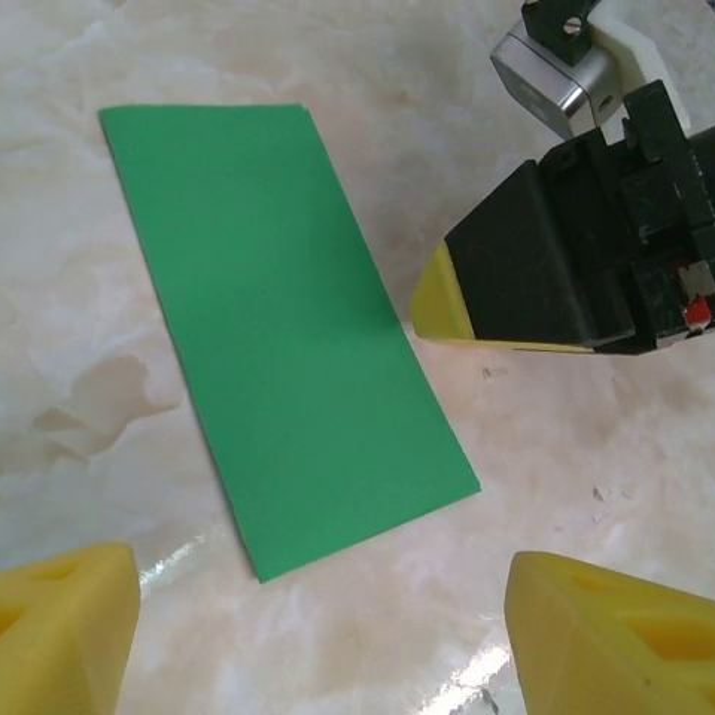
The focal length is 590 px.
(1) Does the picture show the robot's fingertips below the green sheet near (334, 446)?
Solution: Yes.
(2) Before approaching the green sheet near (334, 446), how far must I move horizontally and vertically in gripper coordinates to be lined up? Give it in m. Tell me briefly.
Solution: You'd move 0.004 m to the right and 0.052 m down.
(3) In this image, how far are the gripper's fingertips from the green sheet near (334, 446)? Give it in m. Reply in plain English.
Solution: Straight-line range from the fingertips to the green sheet: 0.125 m.
